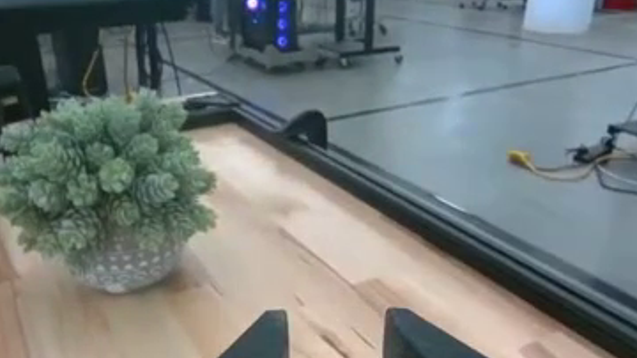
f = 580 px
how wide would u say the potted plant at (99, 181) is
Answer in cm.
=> 12.7 cm
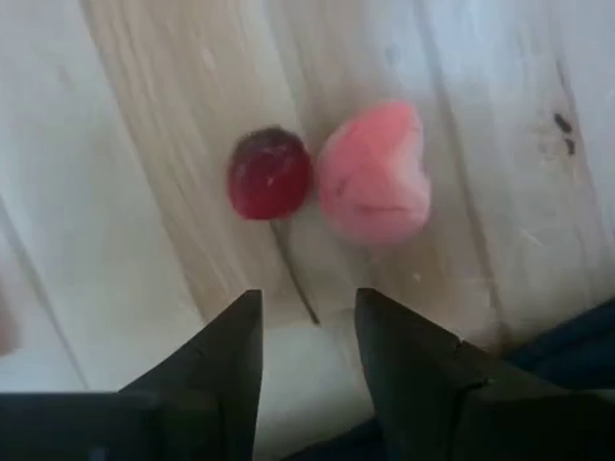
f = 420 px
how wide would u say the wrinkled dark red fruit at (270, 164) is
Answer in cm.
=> 2.0 cm
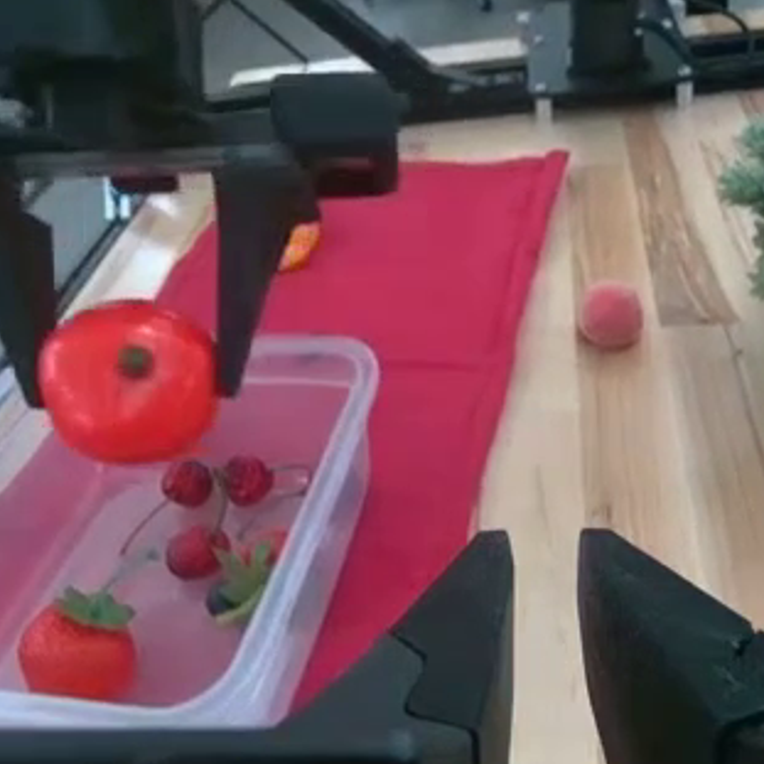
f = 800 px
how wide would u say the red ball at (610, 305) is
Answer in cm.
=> 3.0 cm
